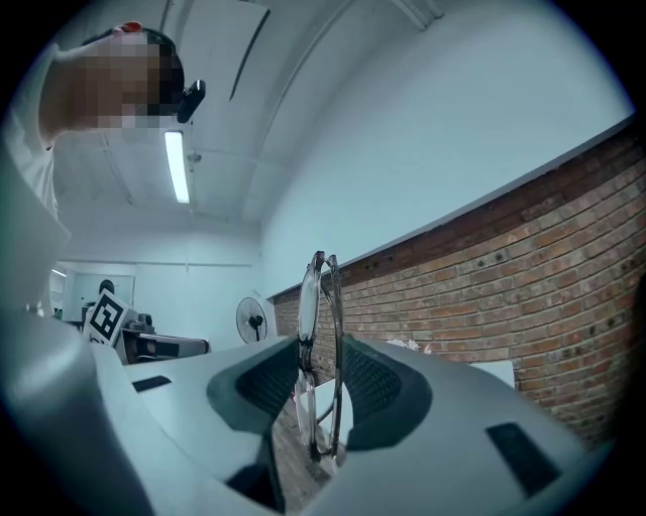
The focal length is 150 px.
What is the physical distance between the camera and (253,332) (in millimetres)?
2107

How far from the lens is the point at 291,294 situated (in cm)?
206.3

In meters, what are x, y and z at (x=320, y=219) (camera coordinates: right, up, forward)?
(-0.018, 0.348, 1.259)

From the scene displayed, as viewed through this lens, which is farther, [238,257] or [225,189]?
[238,257]

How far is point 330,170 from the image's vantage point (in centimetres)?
115.4

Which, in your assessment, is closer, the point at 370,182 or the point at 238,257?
the point at 370,182

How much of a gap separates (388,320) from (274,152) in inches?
87.76

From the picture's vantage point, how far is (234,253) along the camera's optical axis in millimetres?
2725

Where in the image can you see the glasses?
(321, 354)

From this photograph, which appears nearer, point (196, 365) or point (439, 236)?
point (196, 365)

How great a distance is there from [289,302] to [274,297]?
2.288 ft

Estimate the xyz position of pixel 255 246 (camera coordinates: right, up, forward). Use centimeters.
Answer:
(-137.1, 28.7, 297.8)

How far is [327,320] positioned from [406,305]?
2.594ft

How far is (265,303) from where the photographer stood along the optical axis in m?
2.71

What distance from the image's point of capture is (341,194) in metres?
1.04

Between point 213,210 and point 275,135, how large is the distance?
77.37 inches

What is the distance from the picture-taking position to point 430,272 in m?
0.67

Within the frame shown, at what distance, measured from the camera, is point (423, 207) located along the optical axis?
1.917ft
